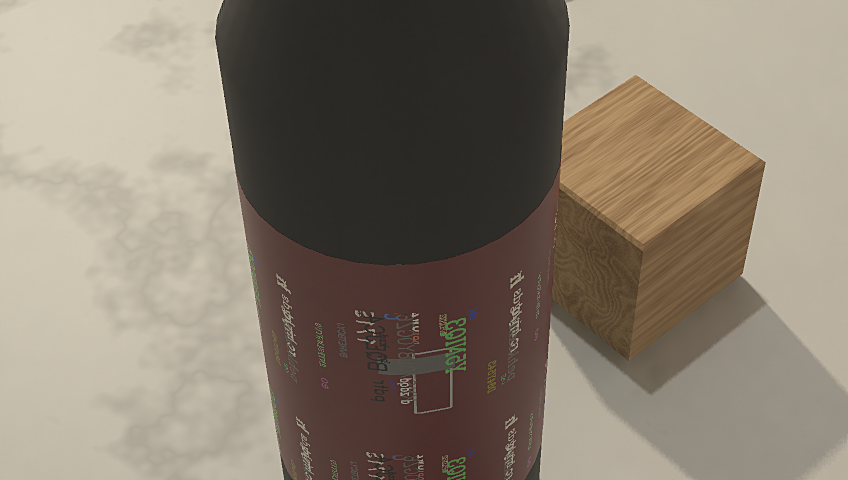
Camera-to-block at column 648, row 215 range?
0.465 metres
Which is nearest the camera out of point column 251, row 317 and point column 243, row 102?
point column 243, row 102
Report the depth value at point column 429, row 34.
0.293 metres
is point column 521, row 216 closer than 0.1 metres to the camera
no
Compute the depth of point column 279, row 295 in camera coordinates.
0.355 metres
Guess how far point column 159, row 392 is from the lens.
0.493 metres
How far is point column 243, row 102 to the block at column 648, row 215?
0.186 metres
